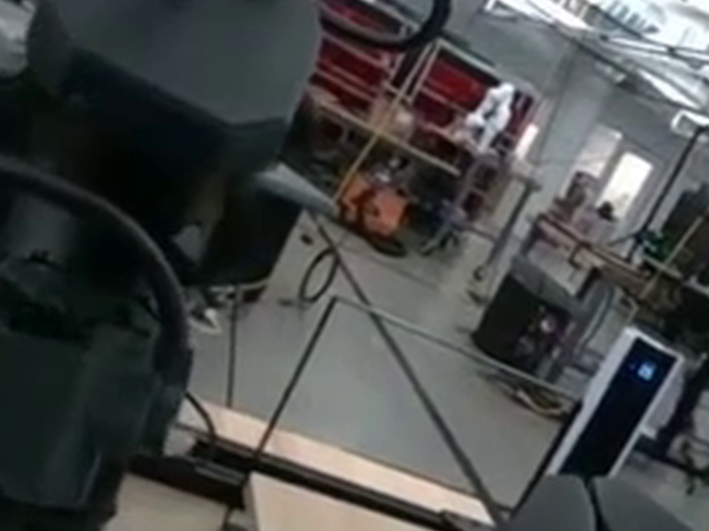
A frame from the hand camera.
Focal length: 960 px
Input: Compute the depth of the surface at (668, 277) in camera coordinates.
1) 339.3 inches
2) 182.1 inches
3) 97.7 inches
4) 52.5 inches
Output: 2
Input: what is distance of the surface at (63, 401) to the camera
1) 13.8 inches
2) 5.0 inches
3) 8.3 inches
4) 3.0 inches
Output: 3
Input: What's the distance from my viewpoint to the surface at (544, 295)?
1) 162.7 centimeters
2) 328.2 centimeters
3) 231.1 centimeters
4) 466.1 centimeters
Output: 4
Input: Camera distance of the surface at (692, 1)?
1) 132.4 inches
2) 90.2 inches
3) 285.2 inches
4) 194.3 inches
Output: 4
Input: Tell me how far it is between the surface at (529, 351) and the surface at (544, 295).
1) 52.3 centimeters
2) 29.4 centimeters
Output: 2
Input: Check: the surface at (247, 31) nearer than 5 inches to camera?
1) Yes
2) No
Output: 2
